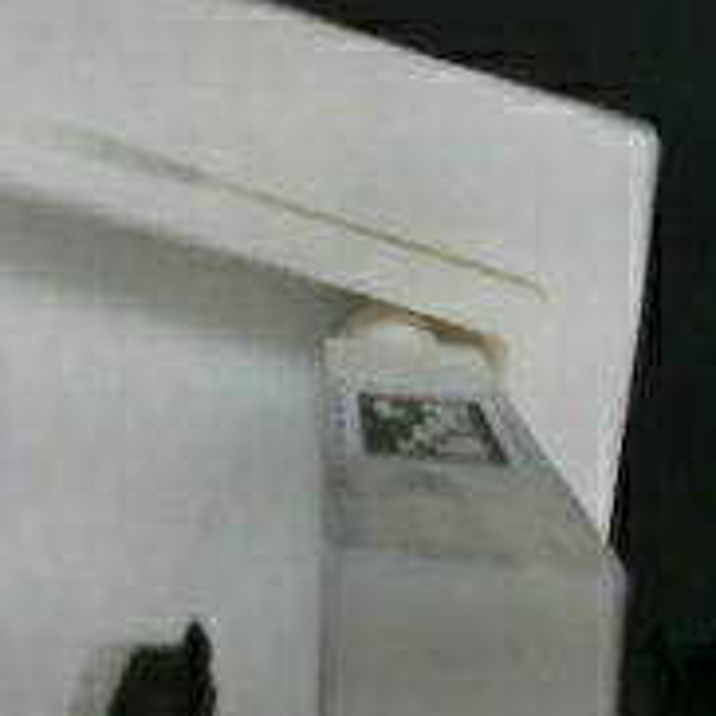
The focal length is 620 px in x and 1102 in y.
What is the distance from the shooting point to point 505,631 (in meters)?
0.067

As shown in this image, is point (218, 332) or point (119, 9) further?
point (218, 332)

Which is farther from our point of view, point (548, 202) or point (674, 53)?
point (674, 53)

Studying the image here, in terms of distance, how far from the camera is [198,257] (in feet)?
0.484

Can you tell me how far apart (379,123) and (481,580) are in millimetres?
66

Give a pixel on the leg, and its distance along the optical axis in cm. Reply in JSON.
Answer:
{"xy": [470, 615], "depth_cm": 6.7}

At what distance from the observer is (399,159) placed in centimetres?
12.0

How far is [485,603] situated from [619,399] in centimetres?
7.3

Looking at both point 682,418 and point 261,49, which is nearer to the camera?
point 261,49

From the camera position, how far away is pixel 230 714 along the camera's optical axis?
0.525 feet

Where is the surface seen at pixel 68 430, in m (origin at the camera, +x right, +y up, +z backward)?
(-0.068, -0.010, -0.151)

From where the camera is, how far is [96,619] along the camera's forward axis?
0.156 metres

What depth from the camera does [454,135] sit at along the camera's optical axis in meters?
0.120

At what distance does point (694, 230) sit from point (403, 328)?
0.081 meters

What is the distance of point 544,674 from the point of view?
68 millimetres

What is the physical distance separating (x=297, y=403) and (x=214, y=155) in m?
0.045

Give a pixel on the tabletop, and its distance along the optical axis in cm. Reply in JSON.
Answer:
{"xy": [214, 241], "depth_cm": 12.0}

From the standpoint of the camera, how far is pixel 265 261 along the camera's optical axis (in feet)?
0.398

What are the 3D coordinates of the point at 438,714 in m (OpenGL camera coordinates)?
(0.009, -0.022, -0.068)
